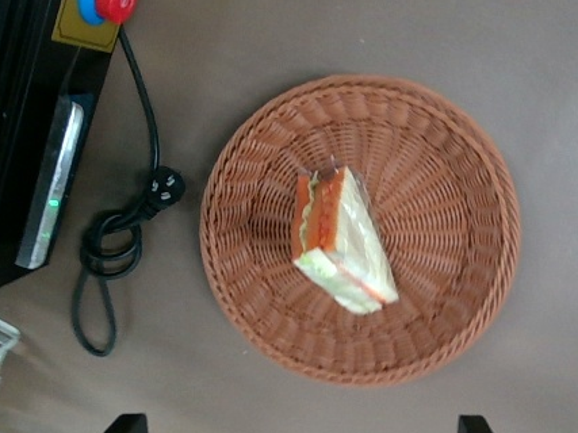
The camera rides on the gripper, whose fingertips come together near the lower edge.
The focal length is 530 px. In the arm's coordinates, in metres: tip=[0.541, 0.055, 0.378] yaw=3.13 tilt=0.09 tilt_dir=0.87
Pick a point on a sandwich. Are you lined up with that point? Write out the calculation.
Sandwich: at (340, 245)
Where the gripper would land: (348, 241)
Error right in the picture ≈ -0.005 m
Error up in the picture ≈ -0.001 m
Picture right, in the arm's axes = (cos(yaw), sin(yaw)) = (cos(3.13), sin(3.13)) = (-1.000, 0.012)
Picture up, in the arm's axes = (-sin(yaw), cos(yaw)) = (-0.012, -1.000)
Move = error right × picture right + error up × picture up = -0.005 × (-1.000, 0.012) + (-0.001) × (-0.012, -1.000) = (0.005, 0.001) m
New position = tip + move = (0.541, 0.055) + (0.005, 0.001) = (0.546, 0.056) m
Length of the move = √(0.005² + 0.001²) = 0.005 m
Lined up (within 0.02 m)? 0.005 < 0.02, so yes
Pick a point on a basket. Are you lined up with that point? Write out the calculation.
Basket: at (437, 192)
Where the gripper would land: (348, 241)
Error right in the picture ≈ 0.082 m
Error up in the picture ≈ 0.027 m
Picture right, in the arm's axes = (cos(yaw), sin(yaw)) = (cos(3.13), sin(3.13)) = (-1.000, 0.012)
Picture up, in the arm's axes = (-sin(yaw), cos(yaw)) = (-0.012, -1.000)
Move = error right × picture right + error up × picture up = 0.082 × (-1.000, 0.012) + 0.027 × (-0.012, -1.000) = (-0.082, -0.026) m
New position = tip + move = (0.541, 0.055) + (-0.082, -0.026) = (0.459, 0.029) m
Length of the move = √((-0.082)² + (-0.026)²) = 0.086 m
Lined up (within 0.02 m)? 0.086 ≥ 0.02, so no
